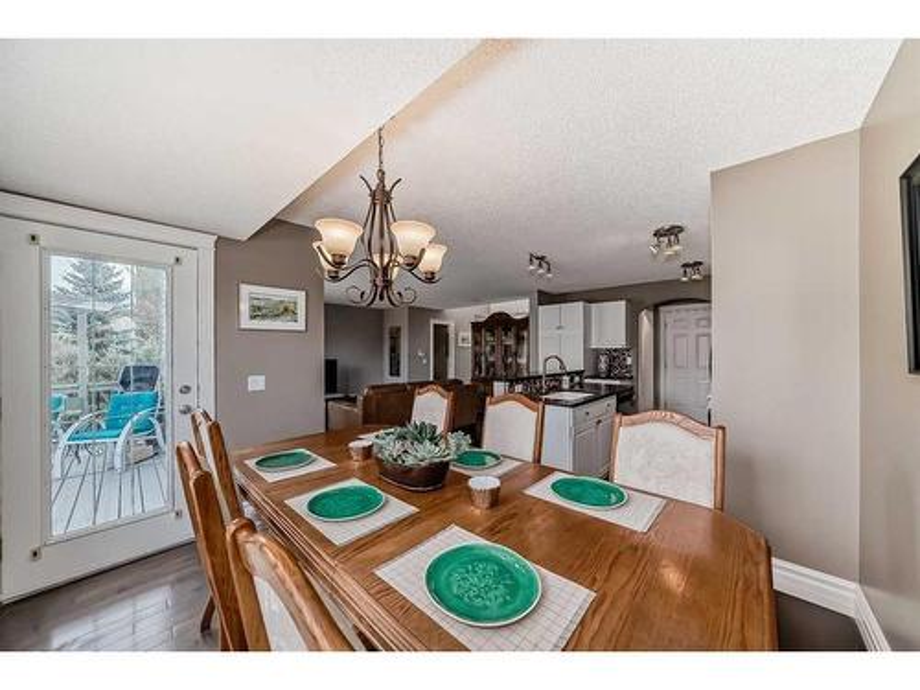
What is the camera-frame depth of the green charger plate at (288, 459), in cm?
159.8
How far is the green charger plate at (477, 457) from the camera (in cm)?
161.3
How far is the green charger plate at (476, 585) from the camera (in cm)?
74.8
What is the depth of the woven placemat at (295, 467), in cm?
150.7
